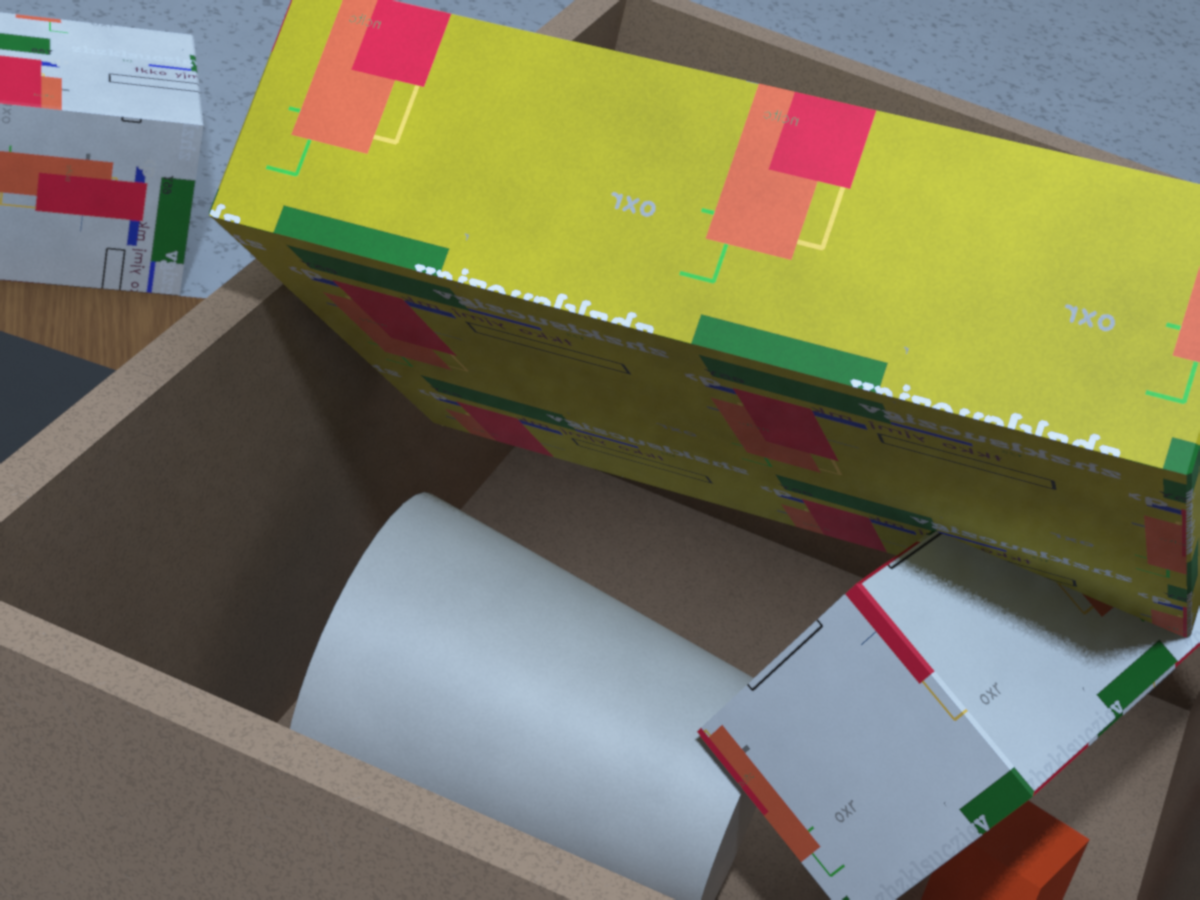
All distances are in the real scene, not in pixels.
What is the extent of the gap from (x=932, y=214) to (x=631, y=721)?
182mm

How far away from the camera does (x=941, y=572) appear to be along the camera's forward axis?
1.789 ft

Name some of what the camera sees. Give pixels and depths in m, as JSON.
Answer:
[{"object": "cup", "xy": [529, 701], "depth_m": 0.586}]

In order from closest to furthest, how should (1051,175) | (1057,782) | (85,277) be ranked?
1. (1051,175)
2. (1057,782)
3. (85,277)

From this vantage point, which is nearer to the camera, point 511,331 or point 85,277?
point 511,331

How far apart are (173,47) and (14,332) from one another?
123 millimetres

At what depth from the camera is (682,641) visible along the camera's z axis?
0.613 meters

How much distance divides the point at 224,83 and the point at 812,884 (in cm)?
48.5

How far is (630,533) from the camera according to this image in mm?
782

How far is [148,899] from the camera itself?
434 mm

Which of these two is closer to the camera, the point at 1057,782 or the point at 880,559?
the point at 1057,782

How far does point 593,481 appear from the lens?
803 millimetres

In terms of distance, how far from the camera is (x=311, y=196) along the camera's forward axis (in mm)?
486

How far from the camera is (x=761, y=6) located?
3.923 feet

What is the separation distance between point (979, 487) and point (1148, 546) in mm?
37

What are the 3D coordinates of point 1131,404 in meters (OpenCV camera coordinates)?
(0.097, -0.008, 0.435)

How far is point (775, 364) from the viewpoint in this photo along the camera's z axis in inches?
17.85

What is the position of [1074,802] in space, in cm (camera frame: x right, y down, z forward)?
(14.3, 10.6, 71.6)
